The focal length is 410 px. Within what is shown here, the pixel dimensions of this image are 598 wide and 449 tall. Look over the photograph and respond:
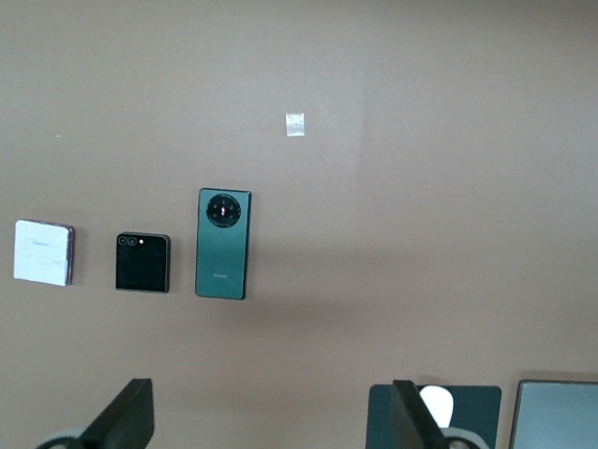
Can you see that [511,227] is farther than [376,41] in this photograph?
Yes

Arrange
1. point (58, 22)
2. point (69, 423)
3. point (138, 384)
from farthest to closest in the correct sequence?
1. point (69, 423)
2. point (58, 22)
3. point (138, 384)

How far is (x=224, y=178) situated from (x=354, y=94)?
0.210 m

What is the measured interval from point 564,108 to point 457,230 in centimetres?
21.9

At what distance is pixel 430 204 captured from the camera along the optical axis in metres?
0.575

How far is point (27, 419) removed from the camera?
1.993ft

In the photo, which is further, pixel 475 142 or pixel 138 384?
pixel 475 142

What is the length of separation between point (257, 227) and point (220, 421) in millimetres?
310

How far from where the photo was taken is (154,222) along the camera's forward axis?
572 millimetres

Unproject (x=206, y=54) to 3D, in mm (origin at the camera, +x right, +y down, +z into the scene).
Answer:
(-123, -225, 541)

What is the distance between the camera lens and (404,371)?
609mm

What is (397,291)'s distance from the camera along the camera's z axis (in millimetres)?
592

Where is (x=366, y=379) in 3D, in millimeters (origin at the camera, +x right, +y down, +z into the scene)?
(104, 237, 610)

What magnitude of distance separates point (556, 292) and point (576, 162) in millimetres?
192

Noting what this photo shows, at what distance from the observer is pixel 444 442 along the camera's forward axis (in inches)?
4.19

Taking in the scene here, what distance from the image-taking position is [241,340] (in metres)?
0.598

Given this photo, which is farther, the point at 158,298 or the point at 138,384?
the point at 158,298

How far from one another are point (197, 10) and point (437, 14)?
0.315m

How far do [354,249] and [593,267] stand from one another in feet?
1.176

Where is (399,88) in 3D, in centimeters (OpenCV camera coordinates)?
(13.6, -18.4, 55.2)

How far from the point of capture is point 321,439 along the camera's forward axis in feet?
2.041

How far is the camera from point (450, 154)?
565 mm

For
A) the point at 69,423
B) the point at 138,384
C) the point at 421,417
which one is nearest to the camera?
the point at 421,417
